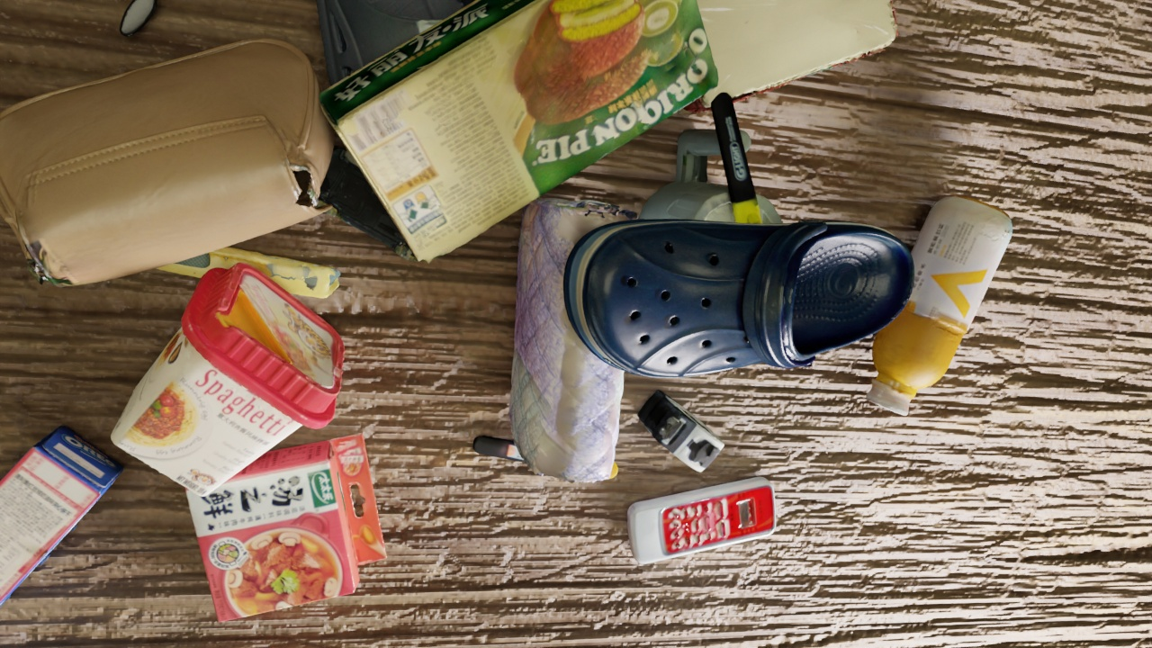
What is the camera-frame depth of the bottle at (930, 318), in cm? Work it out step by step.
Edge pixels: (980, 202), (887, 410)
Physical span parallel to the image plane ≈ 19.6 cm
Span in pixels = sqrt((980 - 887)^2 + (410 - 202)^2) = 228 px
Focal length ≈ 830 px
Depth = focal length * physical span / span in pixels = 830 * 19.6 / 228 = 71.4 cm
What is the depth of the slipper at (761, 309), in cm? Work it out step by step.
Edge pixels: (564, 298), (909, 298)
Physical span parallel to the image plane ≈ 22.1 cm
Span in pixels = 909 - 564 = 345 px
Depth = focal length * physical span / span in pixels = 830 * 22.1 / 345 = 53.2 cm
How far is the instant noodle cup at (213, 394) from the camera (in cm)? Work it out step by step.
Edge pixels: (294, 296), (181, 486)
Physical span parallel to the image plane ≈ 15.2 cm
Span in pixels = sqrt((294 - 181)^2 + (486 - 296)^2) = 221 px
Depth = focal length * physical span / span in pixels = 830 * 15.2 / 221 = 57.1 cm
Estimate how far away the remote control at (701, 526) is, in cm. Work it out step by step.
Edge pixels: (629, 535), (774, 504)
Physical span parallel to the image plane ≈ 13.2 cm
Span in pixels = sqrt((774 - 629)^2 + (535 - 504)^2) = 148 px
Depth = focal length * physical span / span in pixels = 830 * 13.2 / 148 = 74.0 cm
